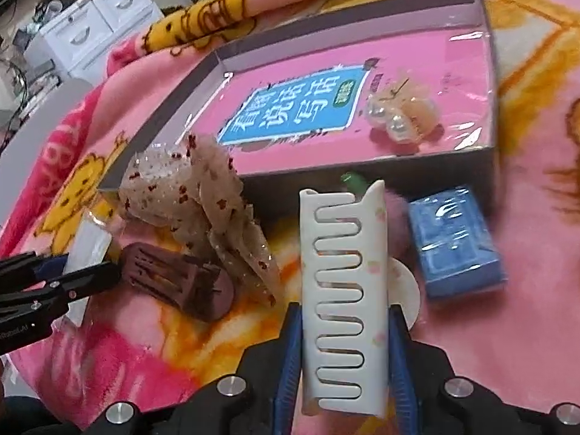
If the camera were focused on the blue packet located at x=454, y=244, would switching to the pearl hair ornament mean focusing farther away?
Yes
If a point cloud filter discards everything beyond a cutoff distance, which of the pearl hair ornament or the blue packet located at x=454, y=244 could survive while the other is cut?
The blue packet
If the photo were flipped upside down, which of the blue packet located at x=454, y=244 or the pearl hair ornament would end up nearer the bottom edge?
The pearl hair ornament
